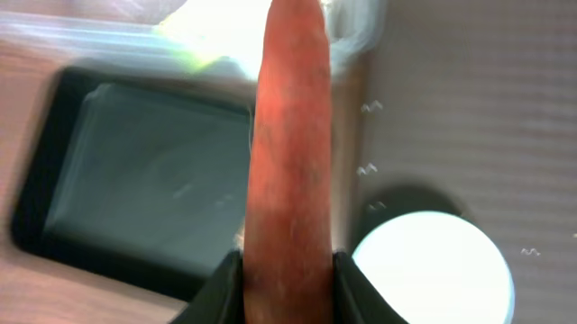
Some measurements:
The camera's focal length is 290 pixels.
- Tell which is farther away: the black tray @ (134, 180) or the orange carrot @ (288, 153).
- the black tray
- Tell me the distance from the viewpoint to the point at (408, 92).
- 29.3 cm
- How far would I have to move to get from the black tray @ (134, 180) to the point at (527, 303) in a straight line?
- 39.6 cm
